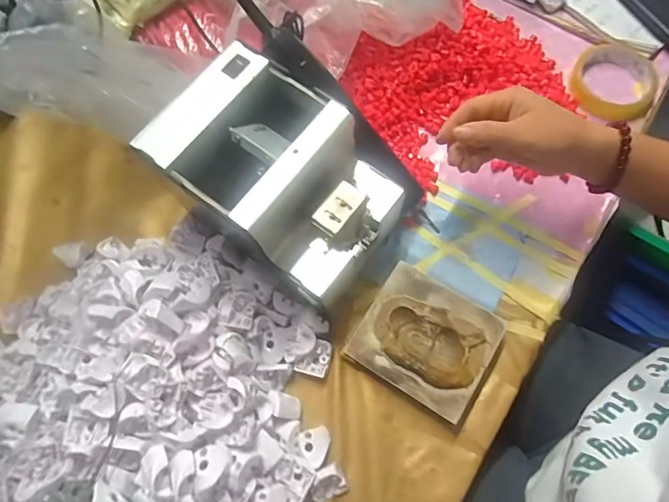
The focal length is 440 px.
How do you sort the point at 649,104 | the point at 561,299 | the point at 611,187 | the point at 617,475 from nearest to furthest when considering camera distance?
the point at 617,475 → the point at 611,187 → the point at 561,299 → the point at 649,104

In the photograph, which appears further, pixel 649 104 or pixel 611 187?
pixel 649 104

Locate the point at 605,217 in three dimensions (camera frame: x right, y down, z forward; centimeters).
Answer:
(28.5, -3.5, 44.8)

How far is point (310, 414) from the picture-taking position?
40.4cm

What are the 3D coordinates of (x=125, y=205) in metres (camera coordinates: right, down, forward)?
(-0.226, -0.049, 0.487)

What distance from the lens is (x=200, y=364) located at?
0.37 meters

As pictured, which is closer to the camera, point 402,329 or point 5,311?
point 402,329

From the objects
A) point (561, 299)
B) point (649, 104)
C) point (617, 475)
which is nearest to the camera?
point (617, 475)

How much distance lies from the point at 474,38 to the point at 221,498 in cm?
52.7

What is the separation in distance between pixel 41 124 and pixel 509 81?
538 millimetres

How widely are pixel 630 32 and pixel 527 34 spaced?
128 millimetres

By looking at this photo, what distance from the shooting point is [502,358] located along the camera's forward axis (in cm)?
41.3

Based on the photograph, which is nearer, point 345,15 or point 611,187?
point 611,187

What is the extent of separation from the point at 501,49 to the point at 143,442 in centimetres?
53.6

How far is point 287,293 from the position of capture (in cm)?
40.5

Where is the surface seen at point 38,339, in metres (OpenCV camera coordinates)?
(-0.276, 0.083, 0.423)

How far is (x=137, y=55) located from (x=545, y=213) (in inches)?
17.12

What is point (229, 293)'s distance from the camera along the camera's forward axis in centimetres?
39.8

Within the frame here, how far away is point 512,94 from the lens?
1.173 feet

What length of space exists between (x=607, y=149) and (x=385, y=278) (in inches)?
8.86

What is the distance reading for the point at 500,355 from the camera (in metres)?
0.41

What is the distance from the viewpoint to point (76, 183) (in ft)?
1.63

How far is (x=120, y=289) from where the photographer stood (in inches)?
15.53
